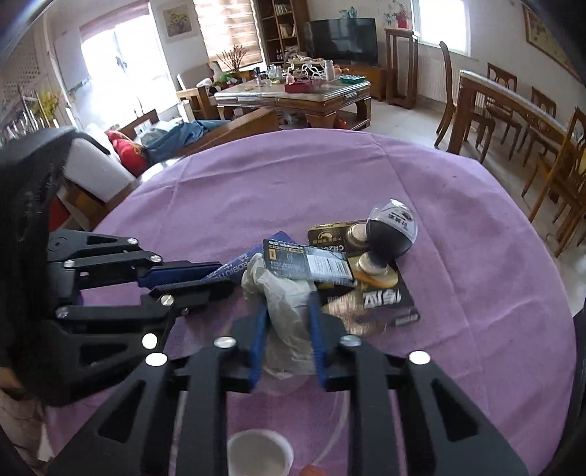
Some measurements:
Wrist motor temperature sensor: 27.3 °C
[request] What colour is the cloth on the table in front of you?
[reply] Light purple
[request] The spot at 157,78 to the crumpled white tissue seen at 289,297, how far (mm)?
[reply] 3783 millimeters.
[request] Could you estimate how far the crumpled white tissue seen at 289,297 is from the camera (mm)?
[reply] 111 millimeters.
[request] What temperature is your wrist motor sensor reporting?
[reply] My wrist motor sensor is reporting 27.3 °C.
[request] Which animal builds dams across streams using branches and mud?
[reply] The beaver
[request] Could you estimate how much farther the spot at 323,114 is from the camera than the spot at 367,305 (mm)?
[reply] 1304 millimeters.
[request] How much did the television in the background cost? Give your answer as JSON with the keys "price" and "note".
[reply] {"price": null, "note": "I can't tell what the television cost from a photo."}
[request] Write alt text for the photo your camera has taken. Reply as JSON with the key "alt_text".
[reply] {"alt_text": "A black robotic gripper reaches over a cloth-covered table holding a cluster of small items, with a living area and wooden chairs in the background."}
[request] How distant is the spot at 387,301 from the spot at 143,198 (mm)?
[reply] 310 millimeters.
